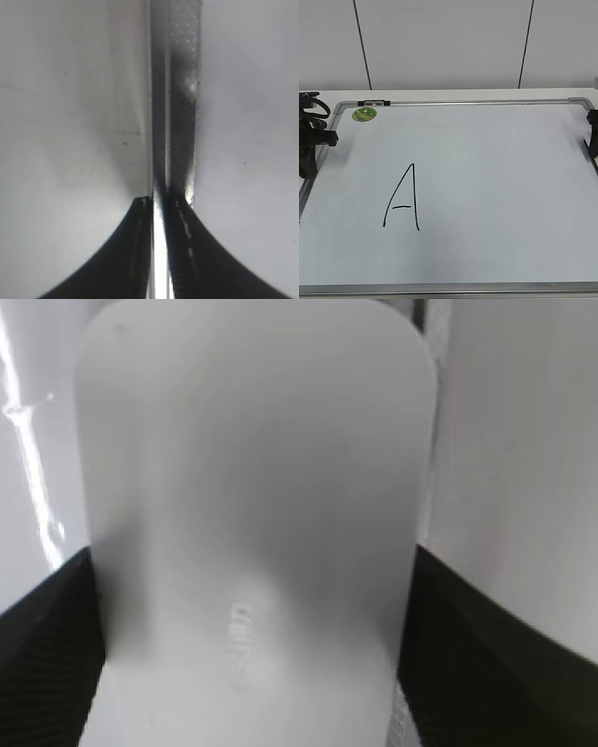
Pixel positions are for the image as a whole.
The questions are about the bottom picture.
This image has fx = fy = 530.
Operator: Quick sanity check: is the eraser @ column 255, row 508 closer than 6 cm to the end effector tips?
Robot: yes
